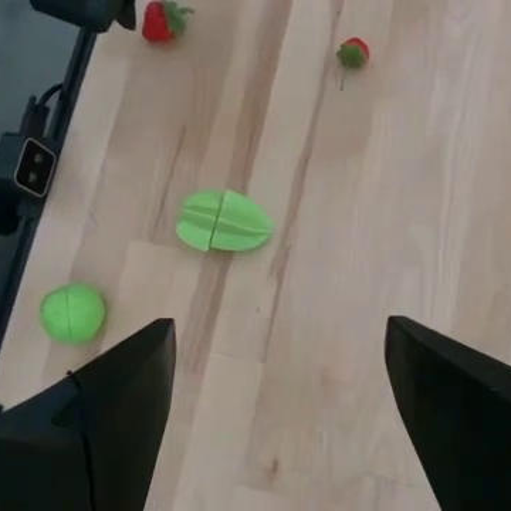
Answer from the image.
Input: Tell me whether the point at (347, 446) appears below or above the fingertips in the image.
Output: Below.
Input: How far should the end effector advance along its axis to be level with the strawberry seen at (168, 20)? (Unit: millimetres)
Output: 373 mm.
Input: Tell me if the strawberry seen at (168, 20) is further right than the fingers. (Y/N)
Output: N.
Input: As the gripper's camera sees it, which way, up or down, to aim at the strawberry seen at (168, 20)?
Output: Up.
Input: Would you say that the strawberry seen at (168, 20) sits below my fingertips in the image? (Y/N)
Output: N.
